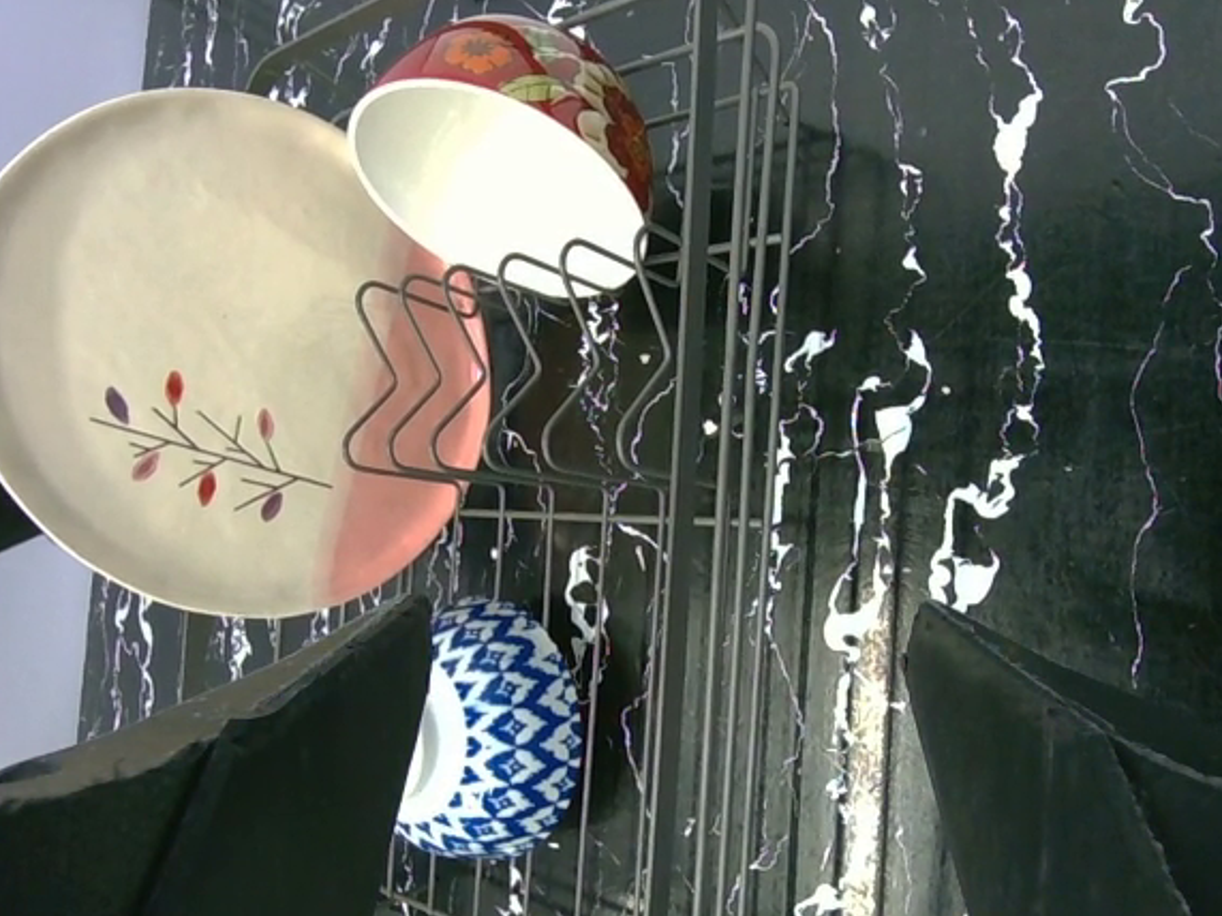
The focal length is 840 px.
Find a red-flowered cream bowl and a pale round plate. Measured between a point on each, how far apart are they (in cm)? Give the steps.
Red-flowered cream bowl: pixel (497, 142), depth ≈ 28.7 cm
Pale round plate: pixel (178, 245), depth ≈ 31.5 cm
Difference across the image ≈ 13.0 cm
Depth difference = 31.5 − 28.7 = 2.8 cm
Distance = √(difference across the image² + depth difference²) = √(13.0² + 2.8²) = 13.3 cm
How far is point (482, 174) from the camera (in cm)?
30.6
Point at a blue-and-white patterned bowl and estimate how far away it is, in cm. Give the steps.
Pixel: (497, 752)
Opposite edges: (477, 857), (522, 611)
Size in pixels = √((522 − 477)² + (857 − 611)²) = 250 px
Physical size ≈ 10.2 cm
Distance = focal length × physical size / size in pixels = 840 × 10.2 / 250 = 34.3 cm
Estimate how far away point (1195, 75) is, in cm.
26.1
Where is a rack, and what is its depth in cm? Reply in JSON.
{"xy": [621, 516], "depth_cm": 37.5}
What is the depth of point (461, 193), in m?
0.322
